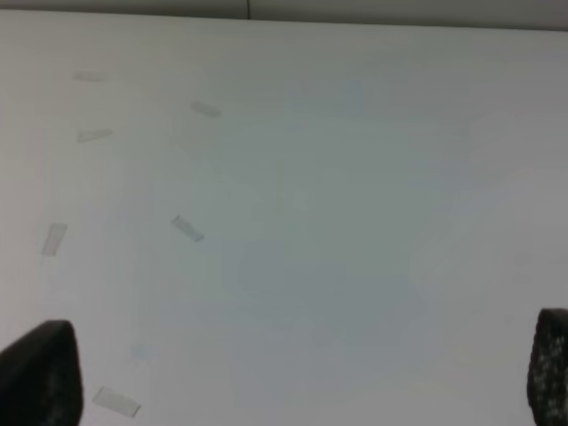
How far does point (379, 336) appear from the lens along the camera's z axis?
1.324ft

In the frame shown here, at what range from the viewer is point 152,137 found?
0.532m

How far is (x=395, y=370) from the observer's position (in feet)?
1.270

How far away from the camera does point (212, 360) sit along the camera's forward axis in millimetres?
390

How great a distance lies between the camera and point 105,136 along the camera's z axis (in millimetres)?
531

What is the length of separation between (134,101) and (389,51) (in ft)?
0.896

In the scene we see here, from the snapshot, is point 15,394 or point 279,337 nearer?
point 15,394

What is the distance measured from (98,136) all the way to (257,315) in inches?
9.30

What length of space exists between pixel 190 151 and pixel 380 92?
0.201 meters

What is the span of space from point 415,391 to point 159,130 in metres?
0.319

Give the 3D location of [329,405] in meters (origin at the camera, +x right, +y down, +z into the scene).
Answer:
(0.028, 0.121, 0.372)

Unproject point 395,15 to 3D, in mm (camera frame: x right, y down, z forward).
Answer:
(126, -223, 665)

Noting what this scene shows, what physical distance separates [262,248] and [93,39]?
34.1cm

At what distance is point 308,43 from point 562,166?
0.945ft

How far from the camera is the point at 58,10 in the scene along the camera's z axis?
67.5cm

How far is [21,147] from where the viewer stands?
0.518m

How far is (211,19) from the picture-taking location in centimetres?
66.8

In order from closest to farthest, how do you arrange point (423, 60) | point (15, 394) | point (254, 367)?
point (15, 394), point (254, 367), point (423, 60)

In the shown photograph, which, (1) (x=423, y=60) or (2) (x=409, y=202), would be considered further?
(1) (x=423, y=60)

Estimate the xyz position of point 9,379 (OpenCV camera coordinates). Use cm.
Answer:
(-4.3, 2.6, 9.2)

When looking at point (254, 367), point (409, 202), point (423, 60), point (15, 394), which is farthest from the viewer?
point (423, 60)

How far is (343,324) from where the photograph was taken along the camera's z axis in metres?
0.410
